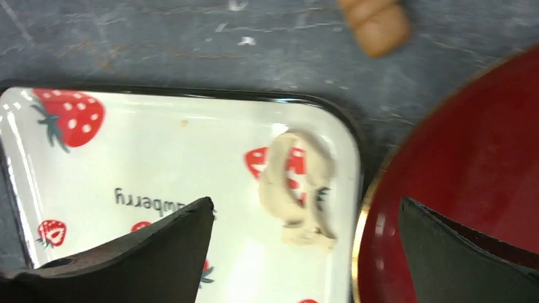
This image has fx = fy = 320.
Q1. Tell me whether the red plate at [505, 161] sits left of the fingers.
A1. nope

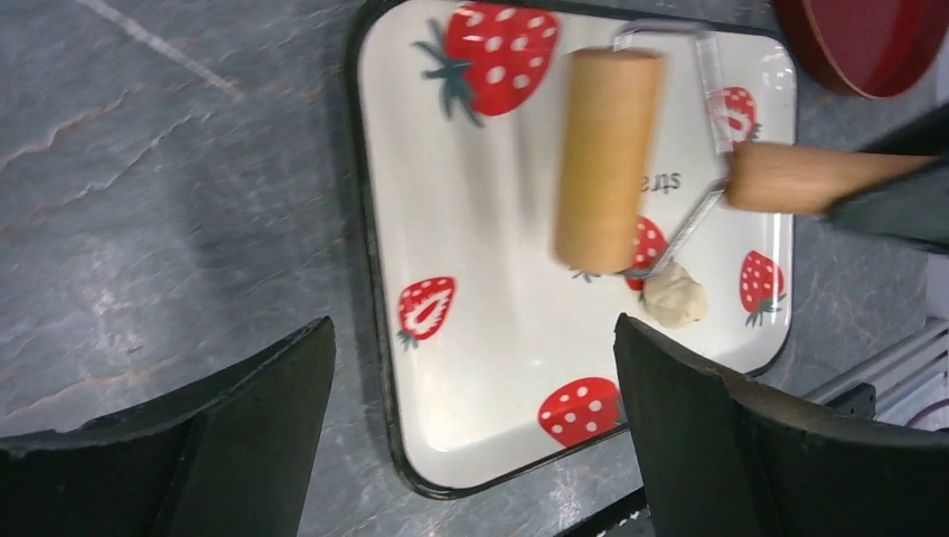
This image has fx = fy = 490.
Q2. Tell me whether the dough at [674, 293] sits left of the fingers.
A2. nope

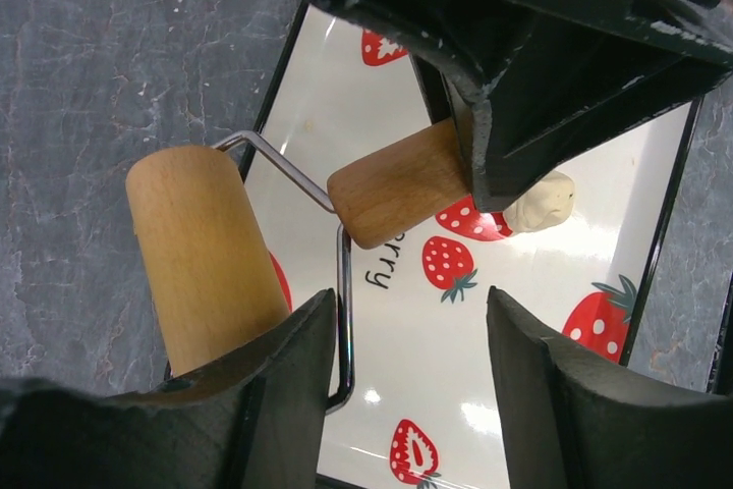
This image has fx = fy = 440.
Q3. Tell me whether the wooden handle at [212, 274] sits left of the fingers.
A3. yep

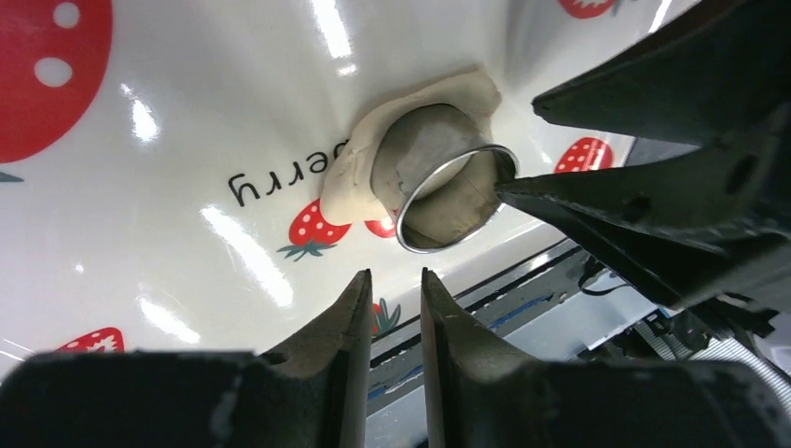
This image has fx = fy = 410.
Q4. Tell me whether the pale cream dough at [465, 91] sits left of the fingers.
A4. nope

